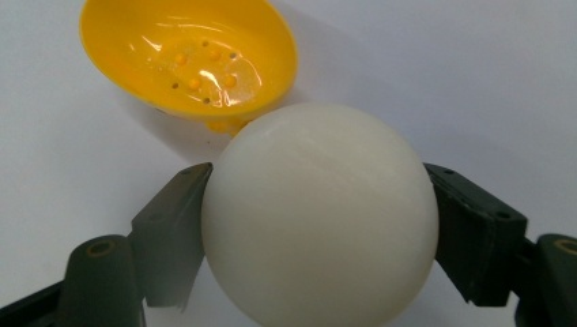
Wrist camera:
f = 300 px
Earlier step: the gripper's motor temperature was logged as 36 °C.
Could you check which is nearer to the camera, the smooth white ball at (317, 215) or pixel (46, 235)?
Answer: The smooth white ball at (317, 215) is nearer the lens.
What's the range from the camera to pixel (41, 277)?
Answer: I'd estimate 183 mm.
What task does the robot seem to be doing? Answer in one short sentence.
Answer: It seems to be gripping a round white object to pick it up or move it.
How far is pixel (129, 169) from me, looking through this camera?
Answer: Maybe 194 mm.
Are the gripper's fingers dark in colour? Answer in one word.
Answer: Yes
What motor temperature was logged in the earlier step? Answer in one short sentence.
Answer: The logged motor temperature was 36 °C.
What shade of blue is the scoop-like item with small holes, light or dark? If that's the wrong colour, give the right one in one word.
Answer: Yellow
